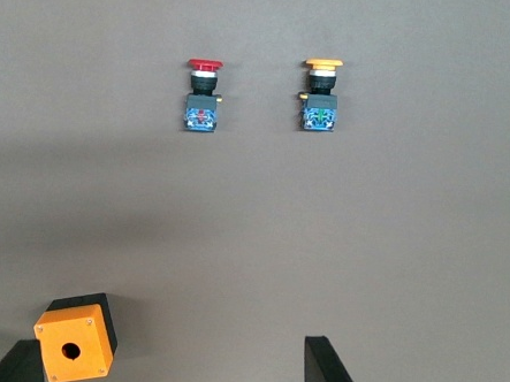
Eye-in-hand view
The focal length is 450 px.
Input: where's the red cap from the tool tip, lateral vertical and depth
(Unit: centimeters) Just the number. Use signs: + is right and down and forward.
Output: [2.0, -14.8, 33.1]
